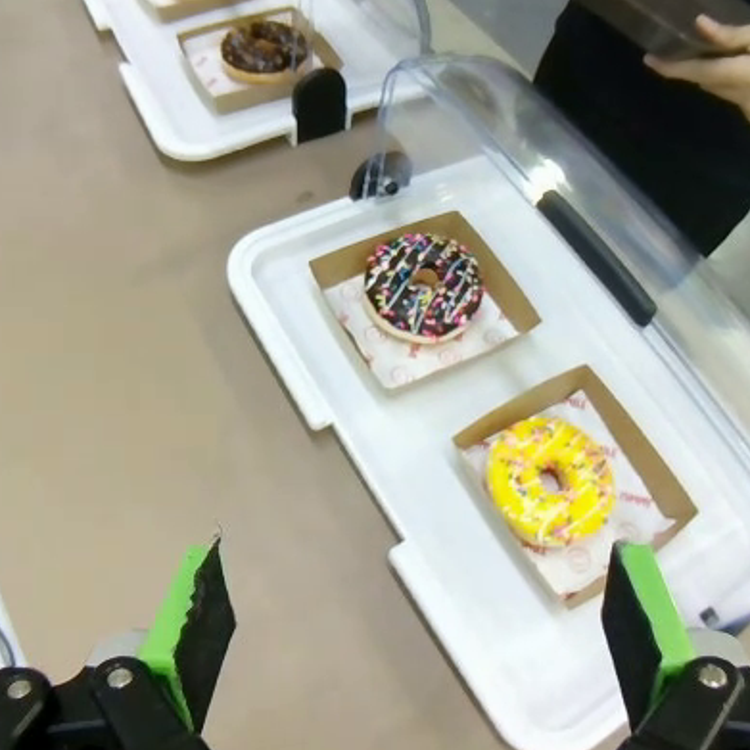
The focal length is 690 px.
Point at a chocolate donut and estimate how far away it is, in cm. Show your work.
Pixel: (424, 290)
Edge pixels: (365, 288), (482, 288)
Size in pixels = 482 - 365 = 117 px
Real size: about 9.0 cm
Depth = focal length * real size / size in pixels = 690 * 9.0 / 117 = 53.1 cm
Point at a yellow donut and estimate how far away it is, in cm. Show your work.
Pixel: (536, 447)
Edge pixels: (522, 422), (579, 537)
Size in pixels = sqrt((579 - 522)^2 + (537 - 422)^2) = 128 px
Real size: about 8.9 cm
Depth = focal length * real size / size in pixels = 690 * 8.9 / 128 = 48.0 cm
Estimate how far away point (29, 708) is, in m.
0.081
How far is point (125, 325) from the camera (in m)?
0.523
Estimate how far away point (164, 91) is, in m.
0.651
